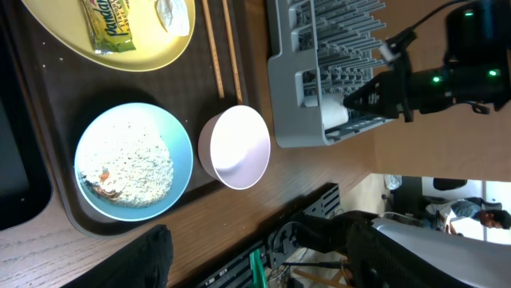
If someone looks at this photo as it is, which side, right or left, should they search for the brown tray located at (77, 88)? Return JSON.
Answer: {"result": "left"}
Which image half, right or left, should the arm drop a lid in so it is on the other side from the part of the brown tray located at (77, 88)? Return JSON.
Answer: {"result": "right"}
